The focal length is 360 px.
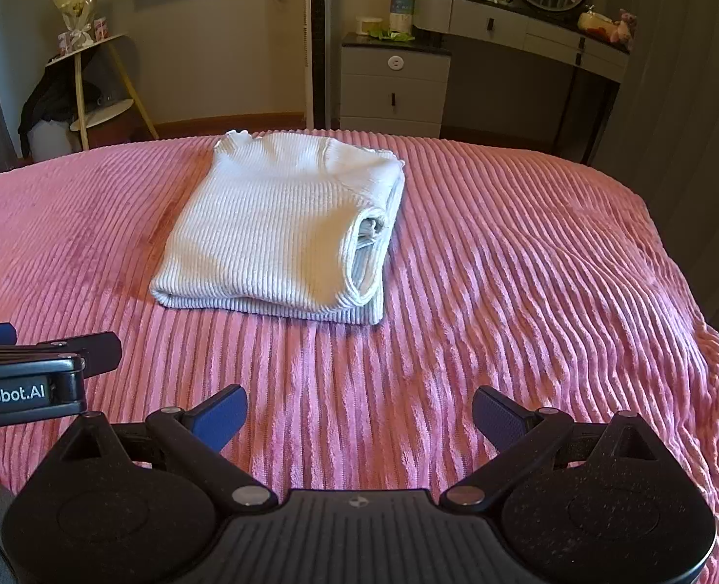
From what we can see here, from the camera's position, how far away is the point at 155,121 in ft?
5.561

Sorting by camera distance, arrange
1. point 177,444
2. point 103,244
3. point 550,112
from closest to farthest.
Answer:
point 177,444 → point 103,244 → point 550,112

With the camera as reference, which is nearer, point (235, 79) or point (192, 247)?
point (192, 247)

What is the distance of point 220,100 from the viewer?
1640 mm

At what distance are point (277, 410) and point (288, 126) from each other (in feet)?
5.824

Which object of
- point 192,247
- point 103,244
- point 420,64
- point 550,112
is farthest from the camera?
point 550,112

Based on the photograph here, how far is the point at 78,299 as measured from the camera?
28.8 cm

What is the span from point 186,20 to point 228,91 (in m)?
0.484

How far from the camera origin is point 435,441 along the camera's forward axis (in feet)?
0.732

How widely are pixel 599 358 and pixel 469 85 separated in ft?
5.438

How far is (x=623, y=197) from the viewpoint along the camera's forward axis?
45.1cm

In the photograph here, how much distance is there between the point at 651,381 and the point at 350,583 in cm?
33.9

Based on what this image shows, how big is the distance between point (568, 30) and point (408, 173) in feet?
3.933

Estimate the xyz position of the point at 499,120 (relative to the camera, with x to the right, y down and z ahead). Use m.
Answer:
(0.705, -0.876, 1.613)

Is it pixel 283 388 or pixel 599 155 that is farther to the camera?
pixel 599 155

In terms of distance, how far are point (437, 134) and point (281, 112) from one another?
87.0cm

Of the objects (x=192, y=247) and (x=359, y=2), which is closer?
(x=192, y=247)

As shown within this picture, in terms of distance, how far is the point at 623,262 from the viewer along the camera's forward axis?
1.120ft

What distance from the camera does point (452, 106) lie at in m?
1.593

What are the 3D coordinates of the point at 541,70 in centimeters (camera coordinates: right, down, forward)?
(87.6, -108.3, 137.3)

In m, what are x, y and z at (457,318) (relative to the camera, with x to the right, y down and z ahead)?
(0.081, 0.021, 0.292)

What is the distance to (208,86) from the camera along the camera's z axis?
1.578m

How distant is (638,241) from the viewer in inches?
15.36
